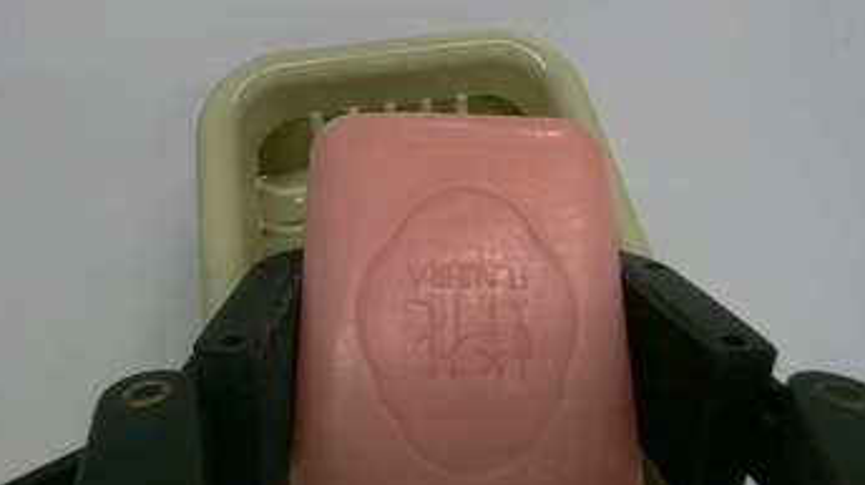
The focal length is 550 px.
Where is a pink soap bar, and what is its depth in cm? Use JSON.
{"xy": [468, 461], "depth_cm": 7.4}
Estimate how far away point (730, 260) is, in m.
0.140
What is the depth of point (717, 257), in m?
0.140
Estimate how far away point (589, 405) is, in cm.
7.7
